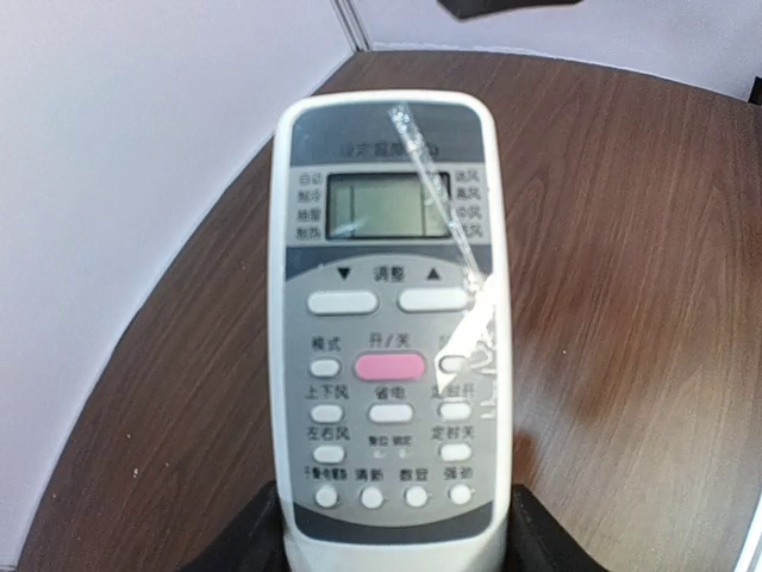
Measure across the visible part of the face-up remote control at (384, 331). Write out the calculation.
Actual size ≈ 5.0 cm
Edge pixels: (269, 331), (510, 331)
Size in the image = 510 − 269 = 241 px
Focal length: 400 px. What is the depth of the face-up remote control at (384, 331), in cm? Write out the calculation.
Depth = focal length × actual size / size in the image = 400 × 5.0 / 241 = 8.3 cm
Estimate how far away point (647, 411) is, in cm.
24.7
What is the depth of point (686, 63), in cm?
38.4
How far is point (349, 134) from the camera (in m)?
0.084
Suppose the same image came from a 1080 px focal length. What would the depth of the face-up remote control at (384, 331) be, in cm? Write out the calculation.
Depth = focal length × actual size / size in the image = 1080 × 5.0 / 241 = 22.4 cm
